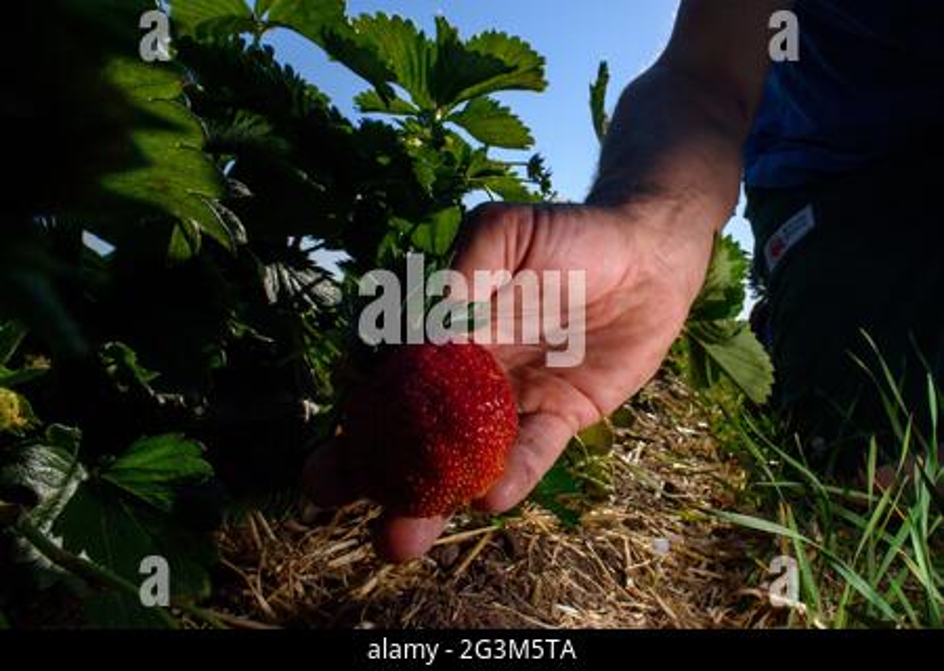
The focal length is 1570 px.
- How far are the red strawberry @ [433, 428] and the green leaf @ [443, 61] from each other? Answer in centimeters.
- about 16.7 cm
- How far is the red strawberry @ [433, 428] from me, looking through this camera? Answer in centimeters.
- about 47.7 cm
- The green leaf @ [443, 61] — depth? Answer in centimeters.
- about 58.2 cm
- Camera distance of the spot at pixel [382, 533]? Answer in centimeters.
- about 50.3 cm
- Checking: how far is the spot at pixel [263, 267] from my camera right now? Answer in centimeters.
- about 51.9 cm
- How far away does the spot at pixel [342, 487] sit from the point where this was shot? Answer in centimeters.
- about 49.6 cm
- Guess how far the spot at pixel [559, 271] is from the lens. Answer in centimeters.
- about 58.2 cm
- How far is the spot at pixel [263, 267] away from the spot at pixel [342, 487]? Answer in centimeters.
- about 7.9 cm
